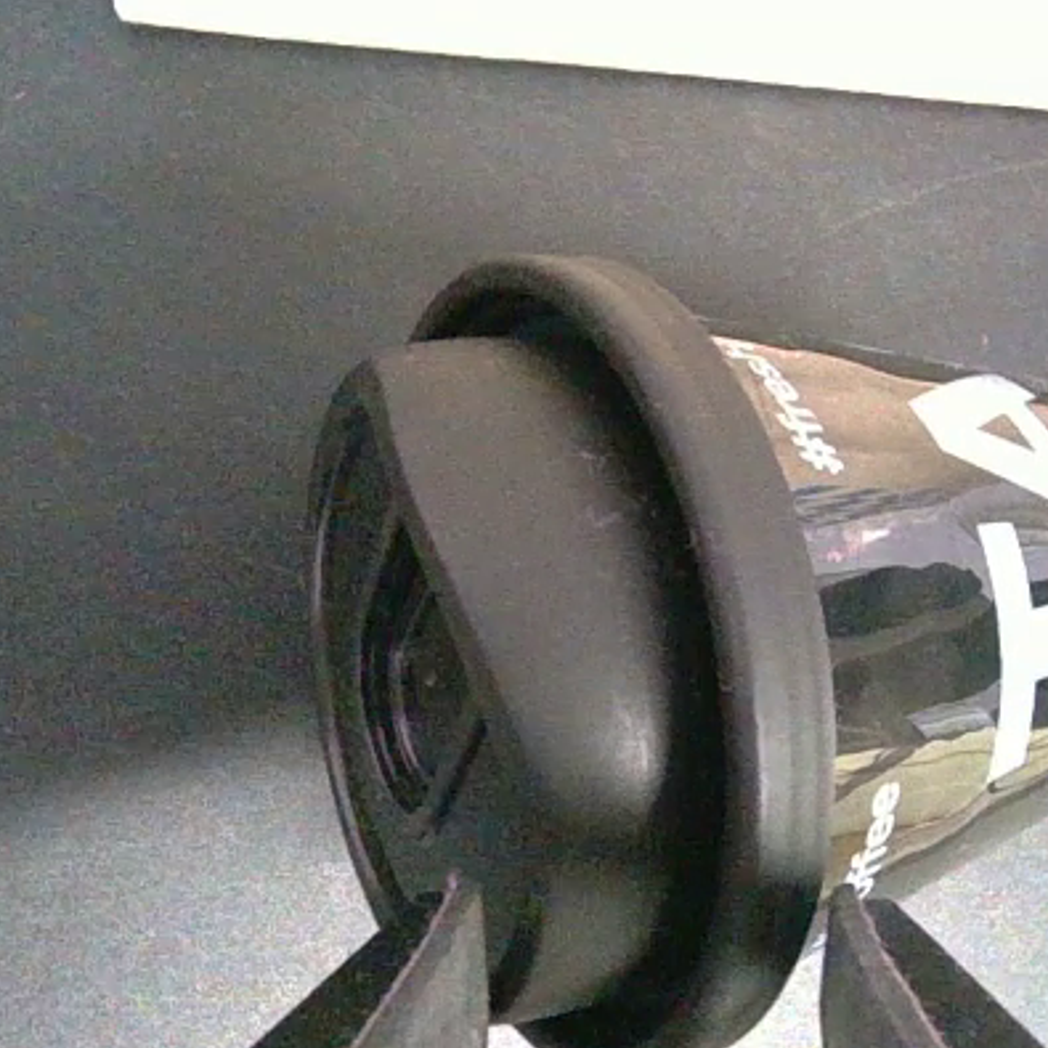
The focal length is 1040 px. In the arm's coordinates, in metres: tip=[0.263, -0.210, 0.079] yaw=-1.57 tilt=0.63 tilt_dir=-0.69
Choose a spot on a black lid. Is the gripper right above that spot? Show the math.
Black lid: pixel (569, 664)
Going straight down, the gripper lands at: (657, 950)
Gap right in the image ≈ -0.012 m
Gap up in the image ≈ 0.026 m
Image right, in the arm's axes = (cos(yaw), sin(yaw)) = (cos(-1.57), sin(-1.57)) = (0.001, -1.000)
Image up, in the arm's axes = (-sin(yaw), cos(yaw)) = (1.000, 0.001)
Move = gap right × image right + gap up × image up = -0.012 × (0.001, -1.000) + 0.026 × (1.000, 0.001) = (0.026, 0.012) m
Target = tip + move = (0.263, -0.210) + (0.026, 0.012) = (0.289, -0.198) m
Length of the move = √(0.026² + 0.012²) = 0.029 m
Lined up (within 0.02 m)? 0.029 ≥ 0.02, so no
